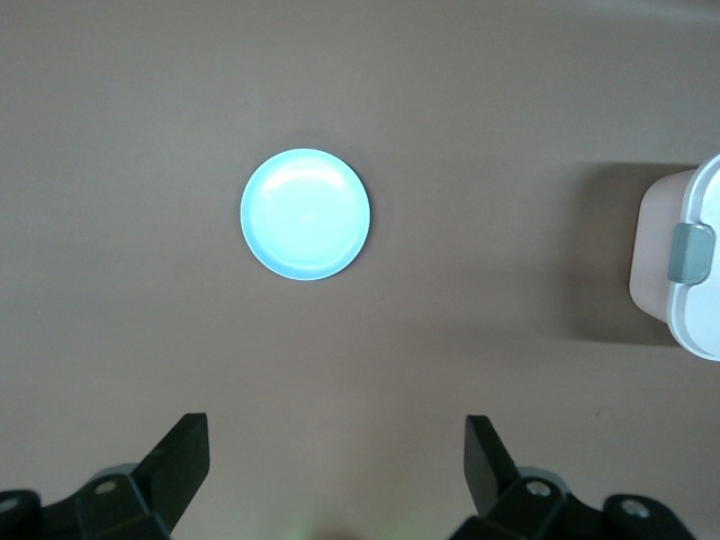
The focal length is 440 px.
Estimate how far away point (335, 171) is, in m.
0.610
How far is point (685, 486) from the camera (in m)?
0.664
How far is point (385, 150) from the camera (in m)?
0.613
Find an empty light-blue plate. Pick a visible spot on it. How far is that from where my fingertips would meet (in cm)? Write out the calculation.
Where the fingertips would meet: pixel (336, 439), depth ~ 16.4 cm
Empty light-blue plate: pixel (306, 215), depth ~ 62.7 cm
Forward = object depth - fingertip depth = 62.7 - 16.4 = 46.3 cm
Right of the fingertips ~ -7.1 cm
Down from the fingertips ~ -14.7 cm
Straight-line distance = sqrt(forward**2 + right**2 + down**2) = sqrt(46.3**2 + (-7.1)**2 + (-14.7)**2) = 49.1 cm
